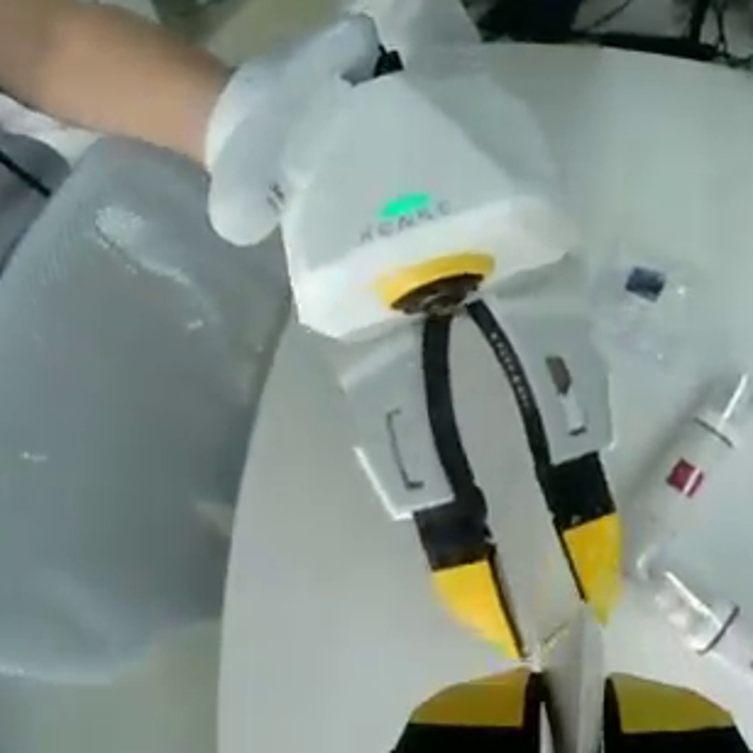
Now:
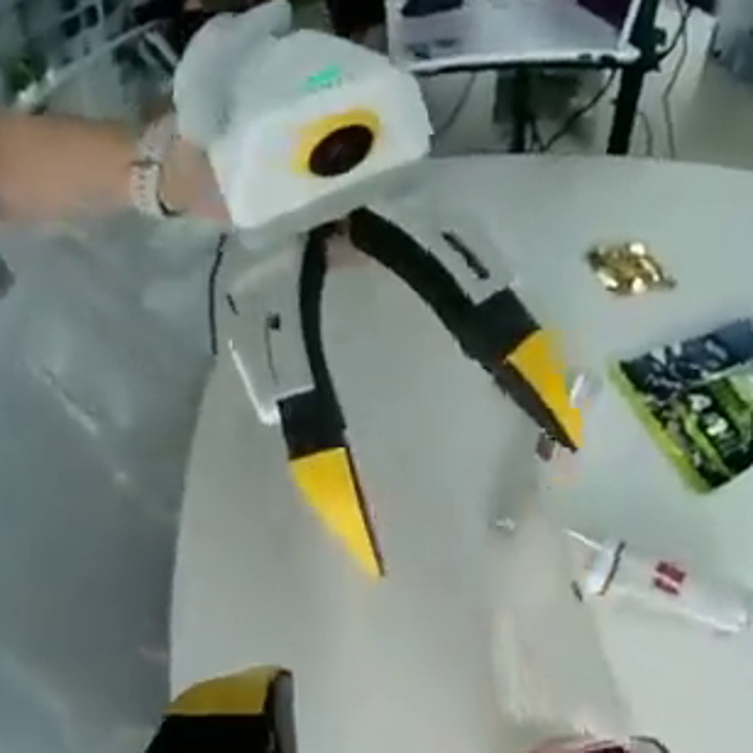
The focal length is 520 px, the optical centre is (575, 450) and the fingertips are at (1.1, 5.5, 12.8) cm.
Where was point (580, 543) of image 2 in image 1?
[691, 605]
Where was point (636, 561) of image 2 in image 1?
[742, 638]
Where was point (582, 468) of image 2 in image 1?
[717, 501]
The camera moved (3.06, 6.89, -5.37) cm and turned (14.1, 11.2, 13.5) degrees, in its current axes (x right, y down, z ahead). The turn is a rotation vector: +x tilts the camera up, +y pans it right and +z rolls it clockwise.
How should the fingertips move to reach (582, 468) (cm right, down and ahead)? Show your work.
Same point in image 1: (717, 501)
Lens distortion: small
Without the rotation = (717, 501) rotated by (-14.1, -11.2, -13.5) degrees = (640, 607)
Shift in y = 607 - 468 = 139 px
Pixels from centre = 607 - 450 = 157 px
Depth = (focal length * move down - pixels from centre * move ahead) / shift = (520 * 6.89 - 157 * (-5.37)) / 139 = (3582.8 - (-843.09)) / 139 = 4425.89 / 139 = 31.8 cm
Right of the camera = (x - centre x) * depth / focal length = (582 - 575) * 31.8 / 520 = 0.4 cm
Down from the camera = (y - centre y) * depth / focal length = (468 - 450) * 31.8 / 520 = 1.1 cm
Offset = (right, down, depth) - fingertips = (0.4, 1.1, 31.8) - (1.1, 5.5, 12.8) = (-0.7, -4.4, 19.0) cm
Between the fingers? no
